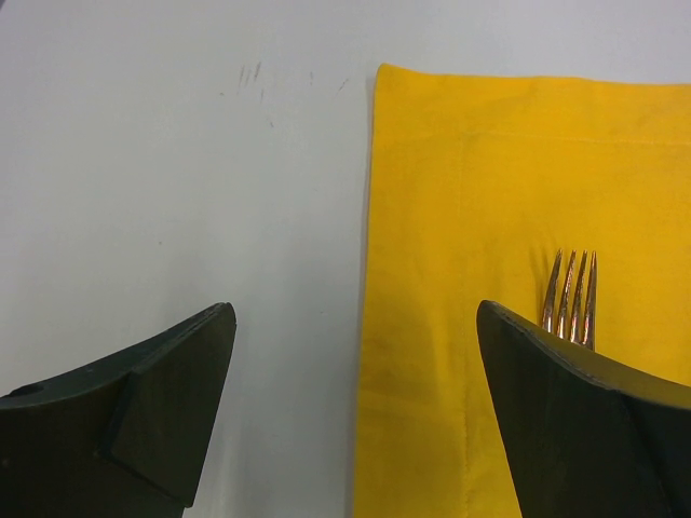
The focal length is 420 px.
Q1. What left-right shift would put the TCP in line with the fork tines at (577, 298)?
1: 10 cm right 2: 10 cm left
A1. 1

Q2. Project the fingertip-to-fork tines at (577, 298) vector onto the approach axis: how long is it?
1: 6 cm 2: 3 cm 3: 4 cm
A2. 2

